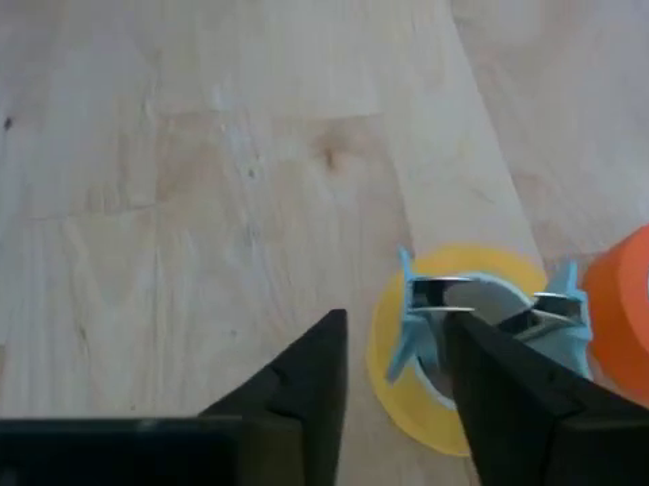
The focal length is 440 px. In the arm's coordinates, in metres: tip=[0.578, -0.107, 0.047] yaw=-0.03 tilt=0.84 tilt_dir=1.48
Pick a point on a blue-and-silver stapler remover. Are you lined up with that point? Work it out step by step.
Blue-and-silver stapler remover: pixel (431, 292)
Going straight down, the gripper lands at: (380, 355)
Error right in the image: about 0.012 m
Error up in the image: about 0.012 m
Image right, in the arm's axes = (cos(yaw), sin(yaw)) = (cos(-0.03), sin(-0.03)) = (1.000, -0.030)
Image up, in the arm's axes = (-sin(yaw), cos(yaw)) = (0.030, 1.000)
Move = error right * image right + error up * image up = 0.012 * (1.000, -0.030) + 0.012 * (0.030, 1.000) = (0.012, 0.012) m
Goal = tip + move = (0.578, -0.107) + (0.012, 0.012) = (0.590, -0.095) m
Distance to move = sqrt(0.012^2 + 0.012^2) = 0.017 m
Lined up (within 0.02 m)? 0.017 < 0.02, so yes
